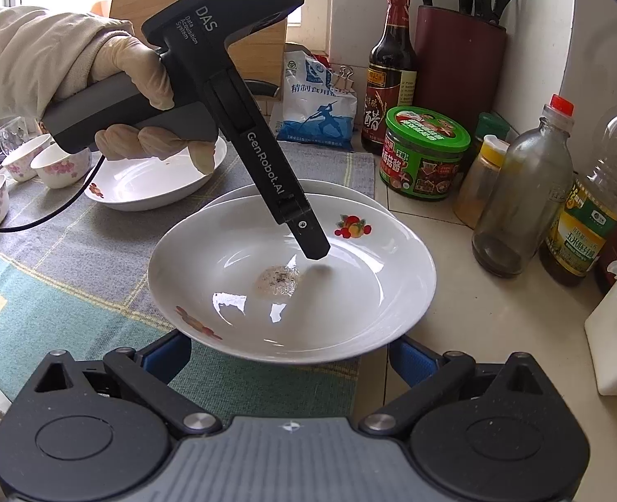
sensor-to-point at (296, 160) distance: 39.0 cm
farther target (the point at (457, 198), the point at (443, 376)): the point at (457, 198)
farthest of the point at (529, 170) and the point at (283, 2): the point at (529, 170)
the point at (68, 327) z-depth: 19.0 cm
